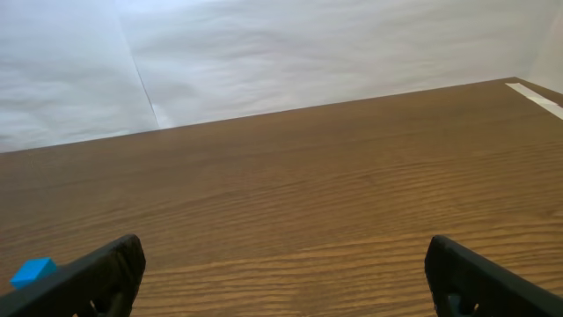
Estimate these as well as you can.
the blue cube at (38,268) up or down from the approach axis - down
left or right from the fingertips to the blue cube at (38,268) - left
